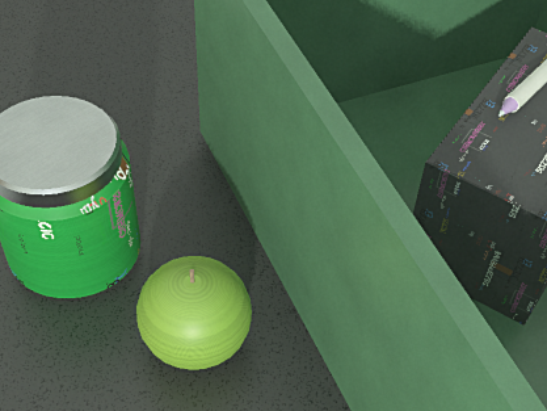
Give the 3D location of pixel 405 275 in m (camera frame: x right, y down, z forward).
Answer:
(0.059, 0.031, 0.376)

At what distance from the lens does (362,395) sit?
47.6 centimetres

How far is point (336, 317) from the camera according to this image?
480 millimetres

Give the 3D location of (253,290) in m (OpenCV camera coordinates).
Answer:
(-0.013, 0.056, 0.559)

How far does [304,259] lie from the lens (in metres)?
0.504

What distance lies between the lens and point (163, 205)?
60.5 cm

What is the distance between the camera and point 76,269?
1.715 feet

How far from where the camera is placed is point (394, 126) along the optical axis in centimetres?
66.2

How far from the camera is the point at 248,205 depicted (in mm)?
587

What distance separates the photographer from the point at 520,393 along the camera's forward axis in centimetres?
32.2

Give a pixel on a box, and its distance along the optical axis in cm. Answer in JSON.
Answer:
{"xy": [527, 171], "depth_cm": 50.0}

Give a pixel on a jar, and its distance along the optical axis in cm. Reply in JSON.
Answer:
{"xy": [60, 196], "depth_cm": 47.9}
